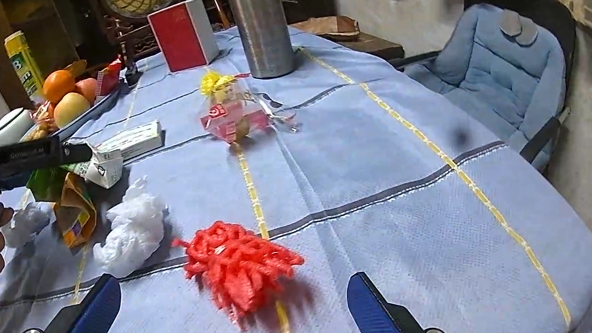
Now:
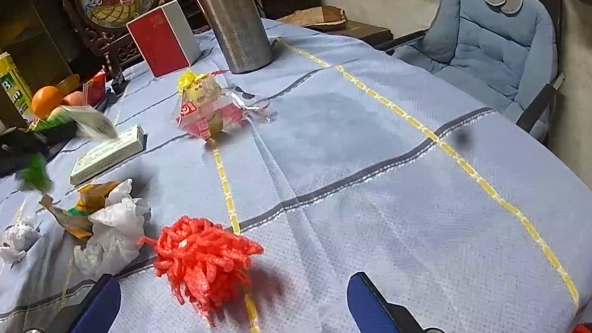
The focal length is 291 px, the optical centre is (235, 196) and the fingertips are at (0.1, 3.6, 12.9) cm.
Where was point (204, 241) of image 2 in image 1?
[249, 249]
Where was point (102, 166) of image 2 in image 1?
[118, 159]
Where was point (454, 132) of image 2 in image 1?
[470, 161]
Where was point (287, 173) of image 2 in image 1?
[315, 185]
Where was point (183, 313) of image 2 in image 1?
[212, 317]
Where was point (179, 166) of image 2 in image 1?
[201, 167]
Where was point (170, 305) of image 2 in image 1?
[197, 307]
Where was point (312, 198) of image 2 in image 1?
[340, 213]
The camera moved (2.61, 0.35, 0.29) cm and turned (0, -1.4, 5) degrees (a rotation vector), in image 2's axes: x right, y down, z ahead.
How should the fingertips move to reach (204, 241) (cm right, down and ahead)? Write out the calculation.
Match in image 1: (249, 249)
Lens distortion: small
With the camera's turn undone = (249, 249) rotated by (0, 1.4, -5) degrees = (261, 247)
Parallax in x = 261 − 204 = 57 px
Pixels from centre = 261 − 235 = 26 px
Depth = (focal length × move right − pixels from centre × move ahead) ÷ parallax = (291 × 2.61 − 26 × 0.29) ÷ 57 = (759.51 − 7.54) ÷ 57 = 751.97 ÷ 57 = 13.2 cm
Right of the camera = (x − centre x) × depth ÷ focal length = (204 − 235) × 13.2 ÷ 291 = -1.4 cm
Down from the camera = (y − centre y) × depth ÷ focal length = (241 − 196) × 13.2 ÷ 291 = 2.0 cm
From the fingertips = (right, down, depth) − fingertips = (-1.4, 2.0, 13.2) − (0.1, 3.6, 12.9) = (-1.5, -1.6, 0.3) cm
Would closing now pinch that exact spot? maybe
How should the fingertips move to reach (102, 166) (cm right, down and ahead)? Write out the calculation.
Match in image 1: (118, 159)
Lens distortion: too large to triangulate
Depth by eye ≈ 33.0 cm
Right of the camera ≈ -16.4 cm
Down from the camera ≈ -3.6 cm
From the fingertips = (right, down, depth) − fingertips = (-16.4, -3.6, 33.0) − (0.1, 3.6, 12.9) = (-16.5, -7.2, 20.1) cm
Would closing now pinch that exact spot? no
